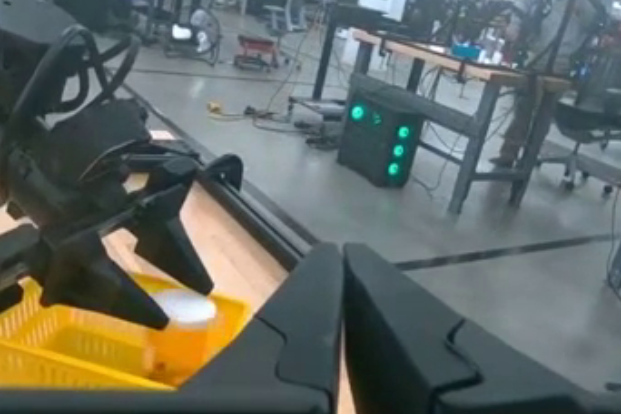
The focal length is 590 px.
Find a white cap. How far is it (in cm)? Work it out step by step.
Pixel: (189, 307)
Endpoints: (164, 309), (215, 309)
Apparent size = 215 - 164 = 51 px
True size ≈ 3.3 cm
Depth = focal length × true size / apparent size = 590 × 3.3 / 51 = 38.2 cm
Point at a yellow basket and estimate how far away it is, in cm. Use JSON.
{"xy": [84, 342], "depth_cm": 43.5}
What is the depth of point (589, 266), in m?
3.18
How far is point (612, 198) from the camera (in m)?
4.30
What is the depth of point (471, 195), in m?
3.90
